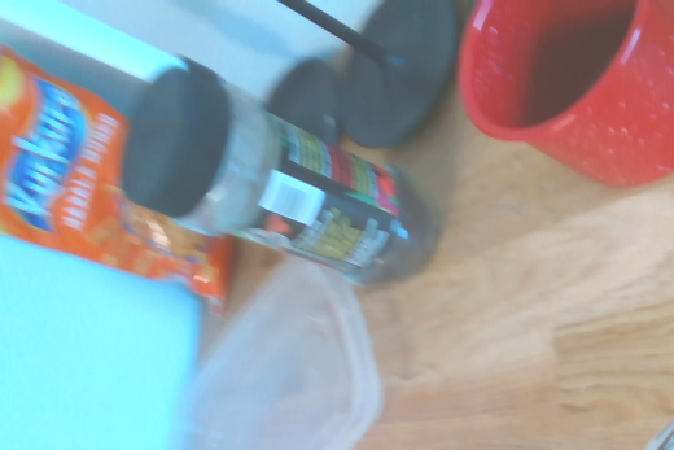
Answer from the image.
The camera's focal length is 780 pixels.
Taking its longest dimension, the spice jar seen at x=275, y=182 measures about seventeen centimetres.
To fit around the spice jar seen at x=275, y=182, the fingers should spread six centimetres.
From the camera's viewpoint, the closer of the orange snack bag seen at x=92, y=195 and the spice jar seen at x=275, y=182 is the spice jar.
